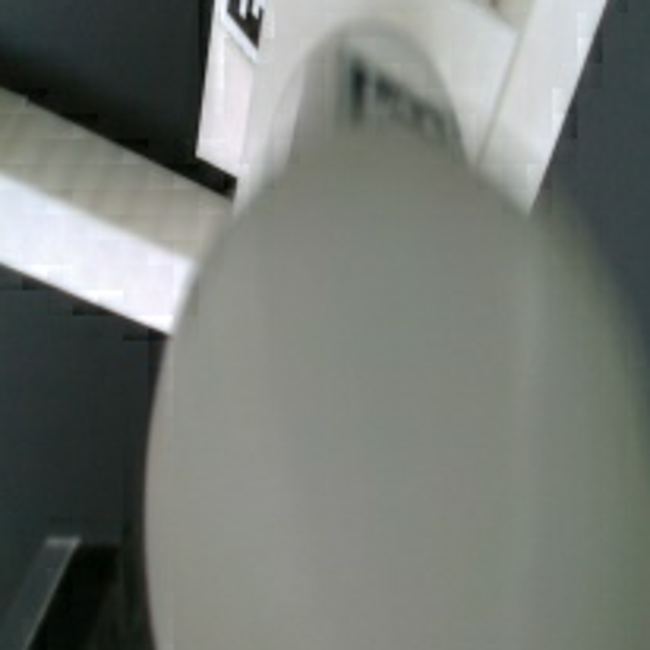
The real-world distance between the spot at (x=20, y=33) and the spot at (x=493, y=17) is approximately sixteen centimetres.
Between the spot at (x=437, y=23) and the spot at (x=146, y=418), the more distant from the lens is the spot at (x=146, y=418).
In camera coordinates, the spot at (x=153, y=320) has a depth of eighteen centimetres.
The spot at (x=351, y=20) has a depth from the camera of eleven centimetres.
